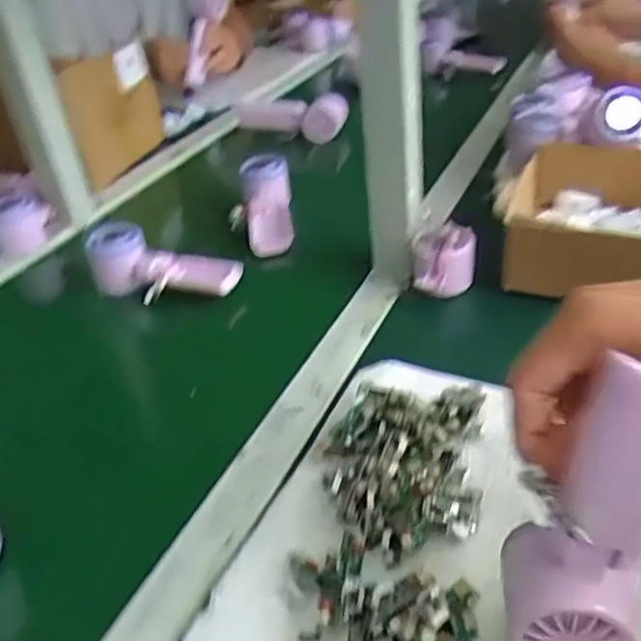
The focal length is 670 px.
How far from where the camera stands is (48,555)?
0.80 meters

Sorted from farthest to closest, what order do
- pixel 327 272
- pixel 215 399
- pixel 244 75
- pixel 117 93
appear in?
pixel 244 75, pixel 117 93, pixel 215 399, pixel 327 272

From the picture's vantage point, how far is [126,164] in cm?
100.2

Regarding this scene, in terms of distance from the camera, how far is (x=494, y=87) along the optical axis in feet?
3.95

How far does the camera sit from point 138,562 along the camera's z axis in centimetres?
81.7

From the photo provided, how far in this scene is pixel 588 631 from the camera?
11.79 inches

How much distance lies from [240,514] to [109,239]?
0.36 metres

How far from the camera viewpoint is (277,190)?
79.5 centimetres

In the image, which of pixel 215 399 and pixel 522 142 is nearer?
pixel 522 142

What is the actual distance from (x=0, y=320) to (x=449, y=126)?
2.675ft

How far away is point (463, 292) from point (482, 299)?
0.76 inches

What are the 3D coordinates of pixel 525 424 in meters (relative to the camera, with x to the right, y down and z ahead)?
(0.093, 0.047, 0.303)

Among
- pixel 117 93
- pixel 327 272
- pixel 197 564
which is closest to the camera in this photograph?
pixel 197 564

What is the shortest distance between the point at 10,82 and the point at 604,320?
69.5 centimetres

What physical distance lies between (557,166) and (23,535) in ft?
2.45

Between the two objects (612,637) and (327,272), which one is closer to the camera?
(612,637)

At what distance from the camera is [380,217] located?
662 mm

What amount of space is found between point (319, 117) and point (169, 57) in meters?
0.44

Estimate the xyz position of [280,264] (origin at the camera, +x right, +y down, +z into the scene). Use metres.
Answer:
(-0.043, -0.061, 0.727)

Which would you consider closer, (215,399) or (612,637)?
(612,637)

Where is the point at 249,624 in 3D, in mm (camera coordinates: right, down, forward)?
(-39, 165, 366)

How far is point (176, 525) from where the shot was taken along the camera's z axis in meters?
0.83

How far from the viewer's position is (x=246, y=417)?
82.0cm
